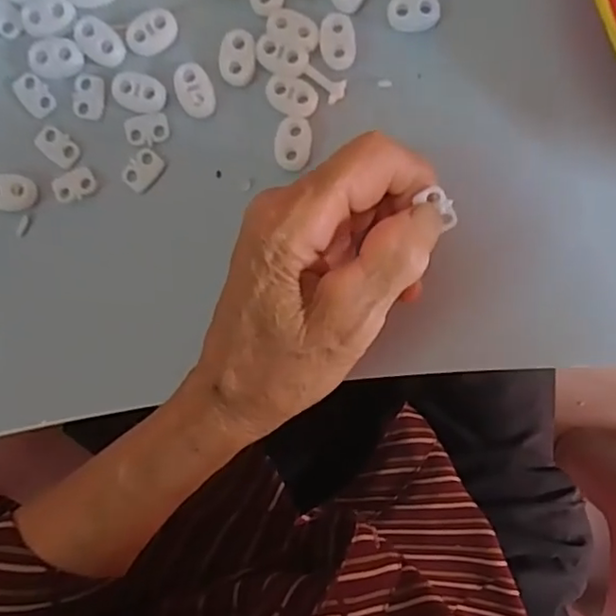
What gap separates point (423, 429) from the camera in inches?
15.91

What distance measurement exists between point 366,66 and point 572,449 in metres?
0.758

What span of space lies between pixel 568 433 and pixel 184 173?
2.728 feet

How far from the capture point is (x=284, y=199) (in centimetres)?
21.8

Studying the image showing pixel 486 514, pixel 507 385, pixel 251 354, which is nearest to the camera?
pixel 251 354

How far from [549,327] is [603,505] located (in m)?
0.594

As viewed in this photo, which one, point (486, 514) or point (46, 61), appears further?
point (486, 514)

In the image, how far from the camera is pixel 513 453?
15.77 inches

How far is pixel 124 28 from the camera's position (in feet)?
0.965

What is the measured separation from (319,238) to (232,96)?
10.3 cm

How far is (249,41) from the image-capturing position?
28.8 centimetres

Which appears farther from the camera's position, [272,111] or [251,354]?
[272,111]

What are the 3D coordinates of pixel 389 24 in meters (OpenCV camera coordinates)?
(0.037, -0.117, 0.281)

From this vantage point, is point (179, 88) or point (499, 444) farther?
point (499, 444)

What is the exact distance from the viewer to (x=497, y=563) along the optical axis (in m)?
0.364

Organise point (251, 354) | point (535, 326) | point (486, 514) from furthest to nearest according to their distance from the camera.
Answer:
point (486, 514), point (535, 326), point (251, 354)

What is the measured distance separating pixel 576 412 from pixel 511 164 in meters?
0.770

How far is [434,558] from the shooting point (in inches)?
14.54

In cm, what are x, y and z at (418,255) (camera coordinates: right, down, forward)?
(3.9, -1.7, 21.4)

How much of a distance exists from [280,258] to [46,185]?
5.25 inches

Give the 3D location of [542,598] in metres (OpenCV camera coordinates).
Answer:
(0.154, 0.190, 0.363)

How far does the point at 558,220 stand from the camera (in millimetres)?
272

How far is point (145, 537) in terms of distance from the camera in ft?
0.911
